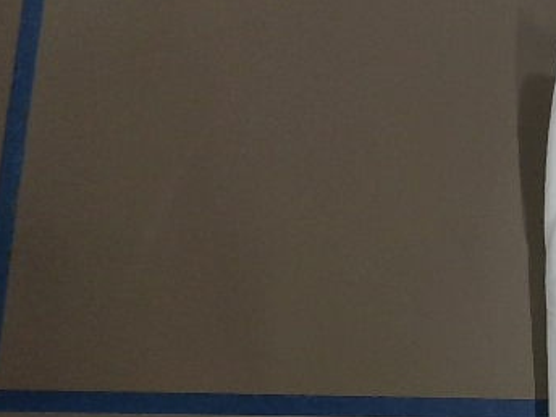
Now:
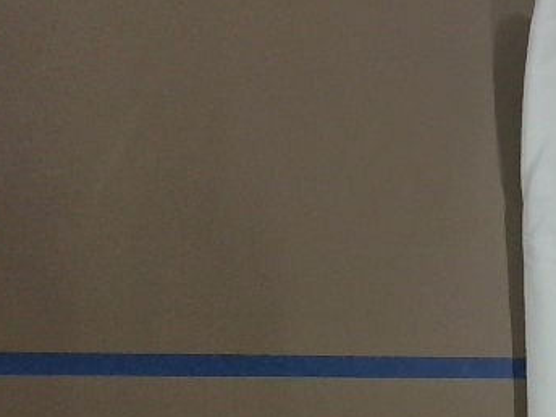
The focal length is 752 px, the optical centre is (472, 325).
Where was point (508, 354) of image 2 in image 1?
[531, 396]
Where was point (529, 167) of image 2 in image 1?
[551, 218]
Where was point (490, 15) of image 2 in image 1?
[515, 74]
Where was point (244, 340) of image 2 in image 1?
[283, 381]
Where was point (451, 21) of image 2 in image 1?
[479, 80]
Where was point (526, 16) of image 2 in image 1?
[549, 77]
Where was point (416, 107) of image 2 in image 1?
[445, 161]
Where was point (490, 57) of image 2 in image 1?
[515, 114]
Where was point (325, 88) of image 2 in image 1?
[361, 142]
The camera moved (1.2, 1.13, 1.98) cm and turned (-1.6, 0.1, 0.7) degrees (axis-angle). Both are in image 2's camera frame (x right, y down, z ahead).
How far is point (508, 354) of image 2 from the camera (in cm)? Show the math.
Same point in image 1: (531, 396)
Lens distortion: small
Corrected for the turn = (531, 396) rotated by (1.6, -0.1, -0.7) degrees = (530, 374)
Disparity in x = 530 - 508 = 22 px
Pixels from centre = 530 - 472 = 58 px
Depth = (focal length · move right - pixels from centre · move ahead) / disparity = (752 · 1.2 - 58 · 1.98) / 22 = (902.4 - 114.84) / 22 = 787.56 / 22 = 35.8 cm
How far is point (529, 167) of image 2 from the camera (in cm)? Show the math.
Same point in image 1: (551, 218)
Lens distortion: small
Corrected for the turn = (551, 218) rotated by (1.6, -0.1, -0.7) degrees = (549, 196)
Disparity in y = 196 - 167 = 29 px
Pixels from centre = 196 - 325 = -129 px
Depth = (focal length · move down - pixels from centre · move ahead) / disparity = (752 · 1.13 - (-129) · 1.98) / 29 = (849.76 - (-255.42)) / 29 = 1105.18 / 29 = 38.1 cm
